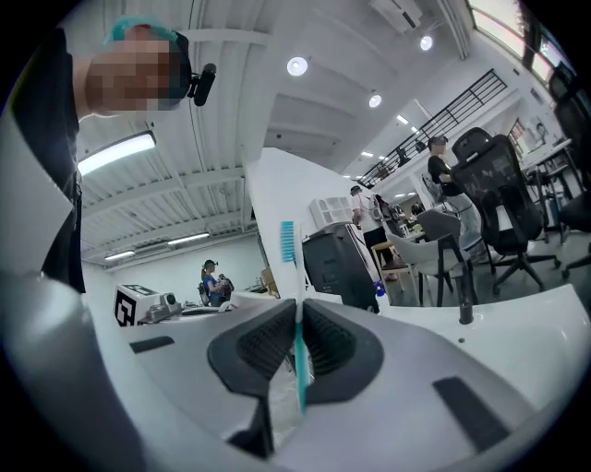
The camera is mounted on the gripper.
viewer distance to the spot at x=355, y=239: 149 centimeters
estimated 3D distance, the spot at x=315, y=171 to the spot at x=281, y=144: 302 centimeters
teal toothbrush position in the image: x=287, y=246
